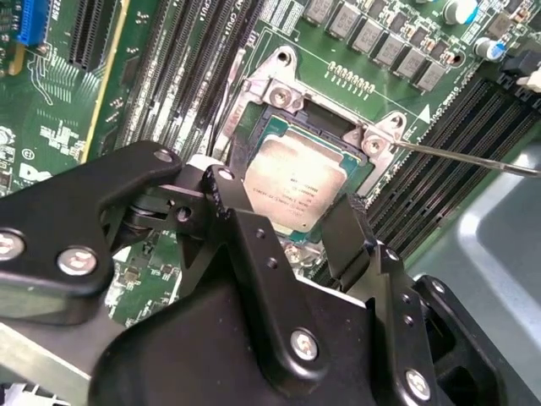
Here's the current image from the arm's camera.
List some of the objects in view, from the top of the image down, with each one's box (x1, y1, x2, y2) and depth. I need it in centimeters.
1. blue connector: [18, 0, 49, 46], 11.4 cm
2. green motherboard: [0, 0, 541, 325], 13.3 cm
3. black memory slot: [164, 0, 235, 148], 12.6 cm
4. black memory slot: [142, 0, 219, 139], 12.8 cm
5. black memory slot: [115, 0, 174, 148], 12.5 cm
6. black memory slot: [184, 0, 265, 156], 12.2 cm
7. black memory slot: [132, 0, 186, 142], 12.5 cm
8. cylindrical capacitor: [474, 37, 506, 62], 12.5 cm
9. metal CPU socket bracket: [216, 46, 407, 195], 13.1 cm
10. black memory slot: [369, 77, 538, 257], 14.5 cm
11. thin metal lever: [392, 140, 541, 178], 10.4 cm
12. black memory slot: [309, 261, 340, 289], 19.3 cm

